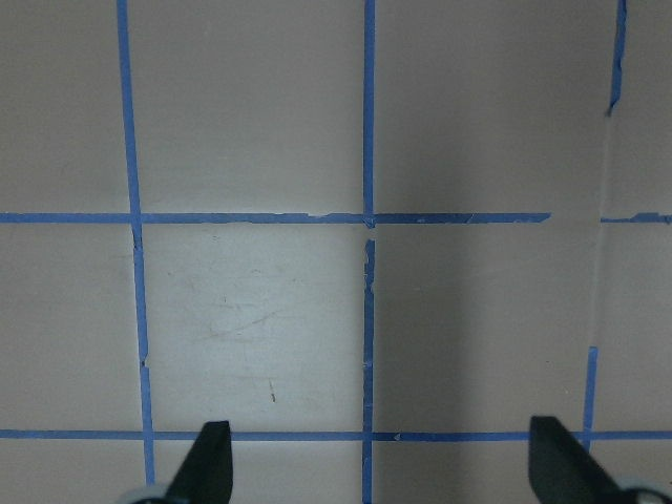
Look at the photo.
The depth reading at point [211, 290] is 51.3 centimetres.
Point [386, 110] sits 48.0 centimetres from the camera.
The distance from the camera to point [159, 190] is 49.5 centimetres.
